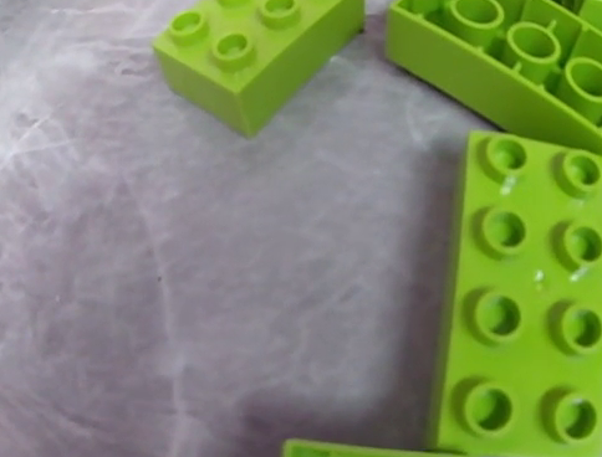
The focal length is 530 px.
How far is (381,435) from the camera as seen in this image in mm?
98

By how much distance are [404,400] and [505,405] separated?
1.03 inches

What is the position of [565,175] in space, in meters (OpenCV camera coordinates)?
(0.050, -0.011, 0.091)

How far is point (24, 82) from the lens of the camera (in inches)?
5.88

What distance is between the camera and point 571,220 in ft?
0.300

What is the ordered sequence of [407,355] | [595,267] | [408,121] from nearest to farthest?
[595,267], [407,355], [408,121]

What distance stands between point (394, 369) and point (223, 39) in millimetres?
82

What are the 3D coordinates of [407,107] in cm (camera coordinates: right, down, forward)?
(2.6, -3.1, 12.8)

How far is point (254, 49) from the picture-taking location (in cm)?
11.3

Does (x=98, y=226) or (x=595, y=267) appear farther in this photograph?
(x=98, y=226)

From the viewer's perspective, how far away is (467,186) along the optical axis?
3.83 inches

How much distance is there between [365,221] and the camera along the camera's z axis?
117 mm

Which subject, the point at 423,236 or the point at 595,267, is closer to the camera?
the point at 595,267

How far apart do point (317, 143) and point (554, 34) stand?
6.7cm

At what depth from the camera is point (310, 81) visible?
134 millimetres

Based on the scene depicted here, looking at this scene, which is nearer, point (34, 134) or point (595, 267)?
point (595, 267)

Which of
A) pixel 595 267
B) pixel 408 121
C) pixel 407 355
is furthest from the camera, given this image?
pixel 408 121

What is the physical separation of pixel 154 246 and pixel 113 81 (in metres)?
0.057

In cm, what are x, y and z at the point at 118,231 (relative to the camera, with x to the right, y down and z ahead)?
(-4.5, 0.0, 12.3)

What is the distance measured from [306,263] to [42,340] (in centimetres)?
6.8

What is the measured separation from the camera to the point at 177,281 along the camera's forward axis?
11.6 cm

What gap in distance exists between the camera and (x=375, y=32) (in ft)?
0.456

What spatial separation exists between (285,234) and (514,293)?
5.3cm
